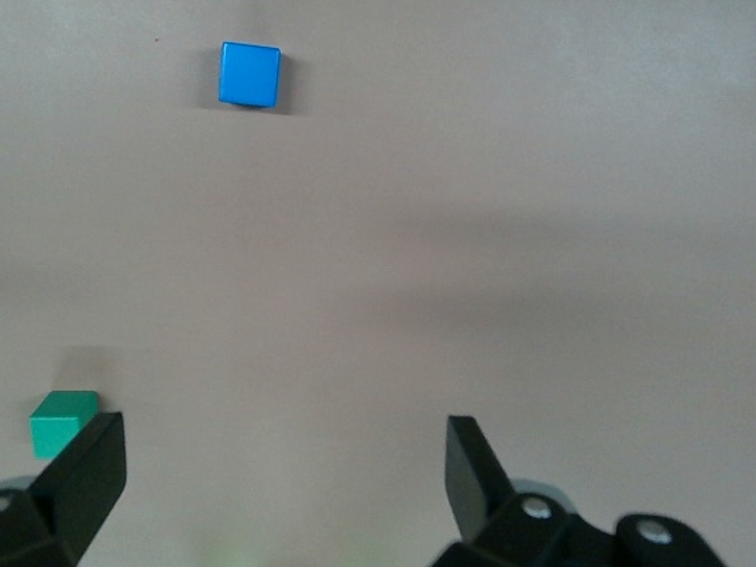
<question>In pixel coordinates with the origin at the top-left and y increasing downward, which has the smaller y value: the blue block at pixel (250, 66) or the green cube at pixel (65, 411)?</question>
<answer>the blue block</answer>
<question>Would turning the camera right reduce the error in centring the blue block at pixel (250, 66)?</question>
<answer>no</answer>
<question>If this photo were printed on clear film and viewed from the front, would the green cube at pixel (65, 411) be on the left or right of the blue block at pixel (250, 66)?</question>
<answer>left</answer>
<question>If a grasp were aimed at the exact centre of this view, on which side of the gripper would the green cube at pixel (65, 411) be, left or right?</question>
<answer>left</answer>
